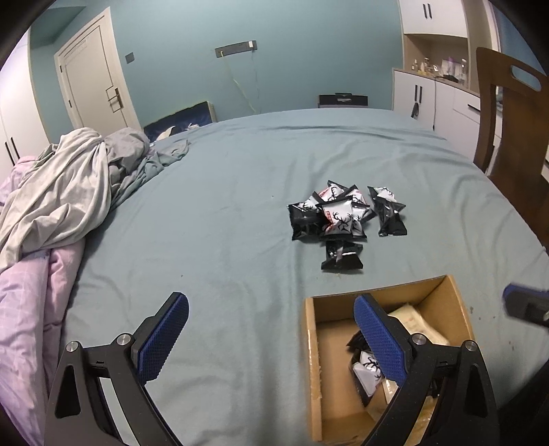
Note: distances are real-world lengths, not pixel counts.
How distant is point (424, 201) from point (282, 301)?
0.34m

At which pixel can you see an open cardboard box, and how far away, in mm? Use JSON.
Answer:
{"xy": [310, 347], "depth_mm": 148}

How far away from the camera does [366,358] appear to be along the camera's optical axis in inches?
6.63

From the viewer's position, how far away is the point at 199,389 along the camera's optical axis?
0.18 meters

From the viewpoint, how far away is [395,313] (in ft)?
0.67

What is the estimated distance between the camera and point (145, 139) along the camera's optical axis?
0.63 m

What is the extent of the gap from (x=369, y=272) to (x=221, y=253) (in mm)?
220

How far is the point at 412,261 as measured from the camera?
26.5 centimetres

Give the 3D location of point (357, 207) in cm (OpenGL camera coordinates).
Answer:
(13.3, 4.3, -31.2)

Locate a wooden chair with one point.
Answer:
(511, 137)

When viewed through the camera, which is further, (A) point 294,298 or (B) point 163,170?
(B) point 163,170

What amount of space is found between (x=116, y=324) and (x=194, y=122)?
173.4 cm

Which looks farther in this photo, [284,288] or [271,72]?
[271,72]

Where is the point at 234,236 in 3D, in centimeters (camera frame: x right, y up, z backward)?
(-6.2, -0.4, -34.5)

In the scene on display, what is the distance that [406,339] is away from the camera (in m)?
0.07

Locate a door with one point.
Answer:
[92,85]

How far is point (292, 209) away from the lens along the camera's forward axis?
0.32 meters

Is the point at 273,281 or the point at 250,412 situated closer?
the point at 250,412

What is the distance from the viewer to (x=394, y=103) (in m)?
1.44

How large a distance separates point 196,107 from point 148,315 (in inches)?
68.71
